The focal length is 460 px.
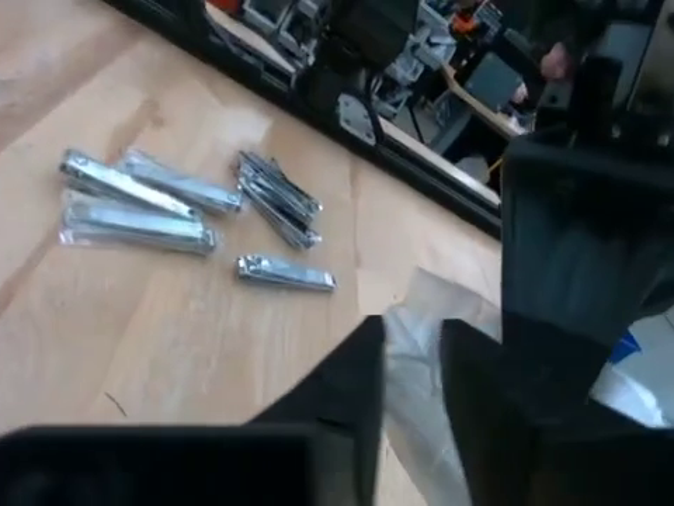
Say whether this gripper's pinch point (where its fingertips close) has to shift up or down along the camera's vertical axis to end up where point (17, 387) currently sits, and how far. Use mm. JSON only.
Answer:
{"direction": "down", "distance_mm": 33}

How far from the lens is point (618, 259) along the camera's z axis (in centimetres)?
11.7

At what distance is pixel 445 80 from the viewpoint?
2039 millimetres

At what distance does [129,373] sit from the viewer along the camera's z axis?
0.210 m

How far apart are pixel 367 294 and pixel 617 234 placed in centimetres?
24.8

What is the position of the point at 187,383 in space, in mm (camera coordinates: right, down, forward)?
(-71, 62, 222)

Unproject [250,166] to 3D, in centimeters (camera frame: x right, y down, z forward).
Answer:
(-6.9, -7.0, 37.1)

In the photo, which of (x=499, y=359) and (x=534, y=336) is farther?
(x=534, y=336)

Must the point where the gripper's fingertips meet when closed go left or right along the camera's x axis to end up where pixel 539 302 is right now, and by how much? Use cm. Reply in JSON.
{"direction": "right", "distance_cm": 3.8}

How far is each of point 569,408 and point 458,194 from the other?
0.575 m

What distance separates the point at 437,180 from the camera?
23.22 inches

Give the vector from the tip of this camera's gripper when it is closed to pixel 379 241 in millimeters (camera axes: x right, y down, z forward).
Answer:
(24, -30, 322)

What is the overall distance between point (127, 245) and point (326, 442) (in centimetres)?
24.9

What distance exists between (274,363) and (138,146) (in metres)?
0.181

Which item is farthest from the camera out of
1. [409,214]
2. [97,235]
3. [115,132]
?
[409,214]

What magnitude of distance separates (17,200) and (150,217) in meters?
0.063

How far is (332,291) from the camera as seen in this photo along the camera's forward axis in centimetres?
33.4

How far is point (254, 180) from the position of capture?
1.185 feet

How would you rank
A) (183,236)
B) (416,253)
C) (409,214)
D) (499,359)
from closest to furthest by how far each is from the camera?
1. (499,359)
2. (183,236)
3. (416,253)
4. (409,214)

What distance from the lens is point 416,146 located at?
2.188 feet

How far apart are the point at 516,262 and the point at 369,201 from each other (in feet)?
1.164

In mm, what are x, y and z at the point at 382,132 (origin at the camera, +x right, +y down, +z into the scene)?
(58, -150, 563)

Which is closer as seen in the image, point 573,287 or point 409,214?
point 573,287

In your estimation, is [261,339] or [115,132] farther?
[115,132]

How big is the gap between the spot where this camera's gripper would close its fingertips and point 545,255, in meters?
0.047

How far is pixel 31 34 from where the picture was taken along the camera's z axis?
340 mm

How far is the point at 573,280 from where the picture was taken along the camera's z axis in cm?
12.0
